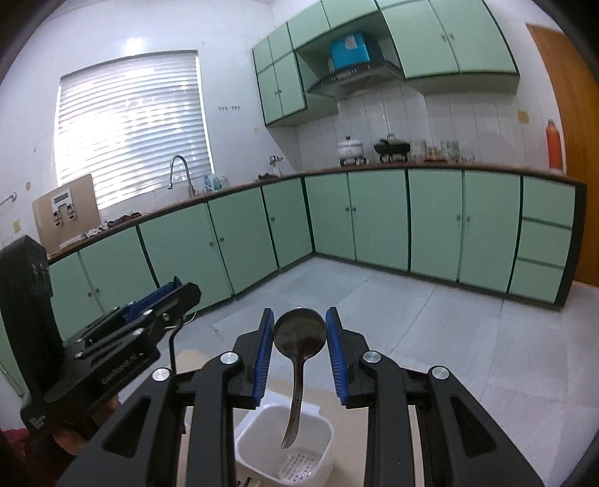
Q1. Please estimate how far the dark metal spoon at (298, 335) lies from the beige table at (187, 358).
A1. approx 0.41 m

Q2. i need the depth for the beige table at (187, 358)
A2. It's roughly 0.40 m from the lens.

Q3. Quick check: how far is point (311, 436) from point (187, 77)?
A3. Roughly 2.45 m.

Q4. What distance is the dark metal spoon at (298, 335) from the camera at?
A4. About 0.11 m from the camera.

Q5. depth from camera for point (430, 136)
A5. Roughly 1.41 m from the viewpoint.

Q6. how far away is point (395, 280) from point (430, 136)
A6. roughly 1.16 m

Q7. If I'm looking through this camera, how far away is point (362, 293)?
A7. It's roughly 1.43 m from the lens.

